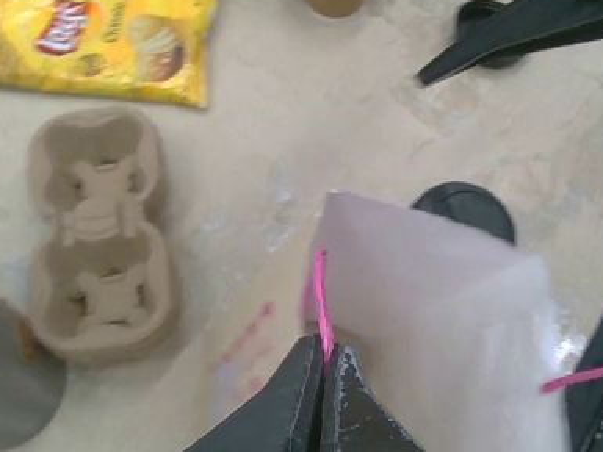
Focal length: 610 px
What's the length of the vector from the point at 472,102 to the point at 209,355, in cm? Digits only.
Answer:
37.4
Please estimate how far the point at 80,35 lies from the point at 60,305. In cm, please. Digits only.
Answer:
29.8
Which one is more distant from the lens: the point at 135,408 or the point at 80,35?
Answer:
point at 80,35
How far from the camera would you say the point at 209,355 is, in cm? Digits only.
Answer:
52.3
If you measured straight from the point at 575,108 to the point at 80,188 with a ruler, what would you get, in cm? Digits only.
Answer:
50.6
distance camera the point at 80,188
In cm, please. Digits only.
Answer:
55.9
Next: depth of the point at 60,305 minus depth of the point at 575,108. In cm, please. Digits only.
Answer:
-16.1
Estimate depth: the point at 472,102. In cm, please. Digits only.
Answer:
64.2
